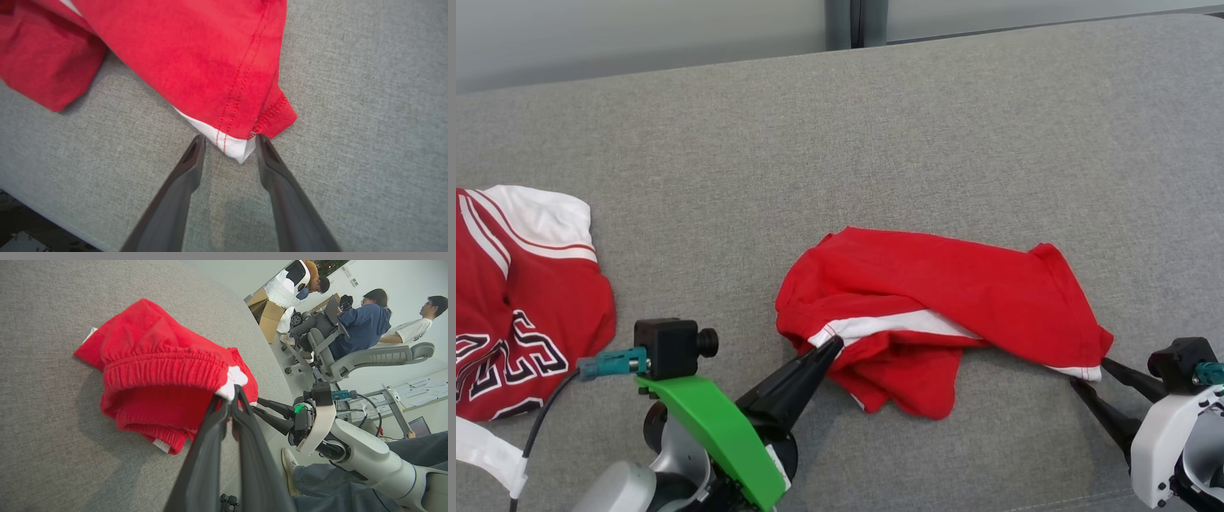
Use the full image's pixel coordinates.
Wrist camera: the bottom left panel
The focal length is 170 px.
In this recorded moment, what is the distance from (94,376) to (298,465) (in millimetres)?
1008

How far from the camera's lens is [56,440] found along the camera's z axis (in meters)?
0.123

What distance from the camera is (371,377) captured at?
2.584 meters

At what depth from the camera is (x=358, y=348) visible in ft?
4.423

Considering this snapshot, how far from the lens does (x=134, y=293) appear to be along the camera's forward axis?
231 millimetres

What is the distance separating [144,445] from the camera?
0.558 ft

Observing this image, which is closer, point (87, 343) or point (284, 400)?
point (87, 343)

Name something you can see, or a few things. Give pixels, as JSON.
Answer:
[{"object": "elastic waistband", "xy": [157, 364]}]

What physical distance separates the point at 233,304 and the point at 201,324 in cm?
21.8

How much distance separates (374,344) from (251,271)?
119.1 cm

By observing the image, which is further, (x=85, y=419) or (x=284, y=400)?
(x=284, y=400)

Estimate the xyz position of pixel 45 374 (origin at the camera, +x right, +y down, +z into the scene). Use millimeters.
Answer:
(-141, -5, 131)

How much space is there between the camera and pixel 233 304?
48.7cm

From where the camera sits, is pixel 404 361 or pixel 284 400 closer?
pixel 284 400

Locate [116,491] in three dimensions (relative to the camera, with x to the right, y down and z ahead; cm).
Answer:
(-9.1, 9.5, 14.2)

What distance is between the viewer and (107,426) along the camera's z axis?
15.1 centimetres

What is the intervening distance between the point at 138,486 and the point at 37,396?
112 mm

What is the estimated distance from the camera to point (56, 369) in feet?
0.449
